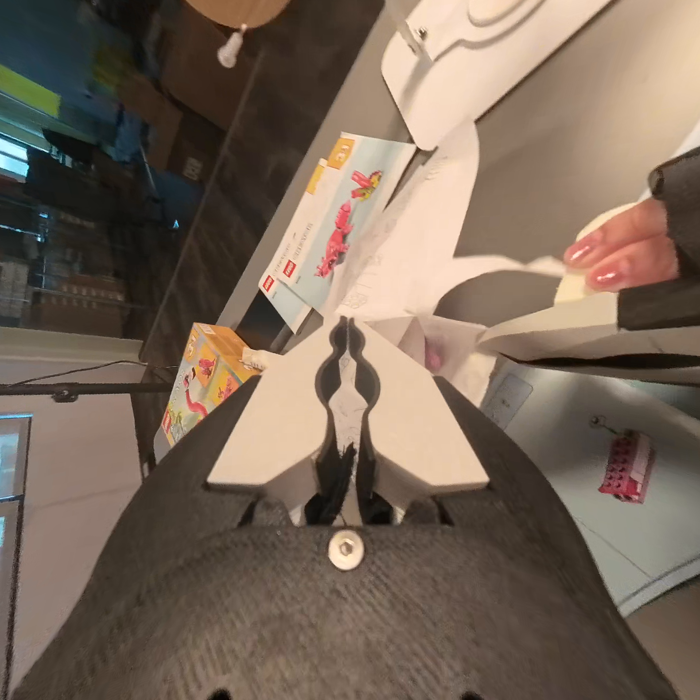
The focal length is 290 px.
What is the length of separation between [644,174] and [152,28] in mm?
3746

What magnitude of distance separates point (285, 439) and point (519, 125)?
293 millimetres

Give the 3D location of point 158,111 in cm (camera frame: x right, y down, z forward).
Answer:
(-137.0, -170.9, 210.0)

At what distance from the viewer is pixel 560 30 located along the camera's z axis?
0.702 ft

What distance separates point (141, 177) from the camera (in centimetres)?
334.2

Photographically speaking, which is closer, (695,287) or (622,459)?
(695,287)

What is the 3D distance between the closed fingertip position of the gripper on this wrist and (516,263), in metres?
0.144

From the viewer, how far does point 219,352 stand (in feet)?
1.273

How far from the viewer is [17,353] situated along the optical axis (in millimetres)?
2480

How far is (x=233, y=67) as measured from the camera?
1985 millimetres

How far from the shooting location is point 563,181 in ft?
0.681

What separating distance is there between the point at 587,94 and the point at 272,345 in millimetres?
385

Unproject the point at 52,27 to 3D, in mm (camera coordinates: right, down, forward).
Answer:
(-2739, -2974, 2705)

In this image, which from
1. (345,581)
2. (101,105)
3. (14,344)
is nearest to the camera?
(345,581)

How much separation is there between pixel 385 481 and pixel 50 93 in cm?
514.9

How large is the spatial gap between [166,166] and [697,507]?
312.8 centimetres

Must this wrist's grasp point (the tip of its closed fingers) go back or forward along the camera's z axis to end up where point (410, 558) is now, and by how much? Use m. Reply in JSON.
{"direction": "back", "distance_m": 0.103}

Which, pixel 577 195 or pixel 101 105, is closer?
pixel 577 195

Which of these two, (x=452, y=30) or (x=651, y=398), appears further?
(x=452, y=30)

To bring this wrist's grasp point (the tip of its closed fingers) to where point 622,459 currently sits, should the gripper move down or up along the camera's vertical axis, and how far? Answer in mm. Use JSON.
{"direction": "down", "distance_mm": 74}

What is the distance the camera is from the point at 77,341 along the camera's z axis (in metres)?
2.805

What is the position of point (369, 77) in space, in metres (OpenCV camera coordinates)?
(0.023, -0.317, 0.342)

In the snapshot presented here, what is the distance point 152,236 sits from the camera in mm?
3251

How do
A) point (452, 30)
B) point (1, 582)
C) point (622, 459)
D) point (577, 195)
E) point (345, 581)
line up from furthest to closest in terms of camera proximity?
point (1, 582), point (452, 30), point (577, 195), point (622, 459), point (345, 581)

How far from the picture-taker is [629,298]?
0.095 metres

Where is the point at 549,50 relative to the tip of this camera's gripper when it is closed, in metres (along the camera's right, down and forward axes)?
(0.147, -0.207, 0.065)

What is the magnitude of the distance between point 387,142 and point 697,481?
354mm
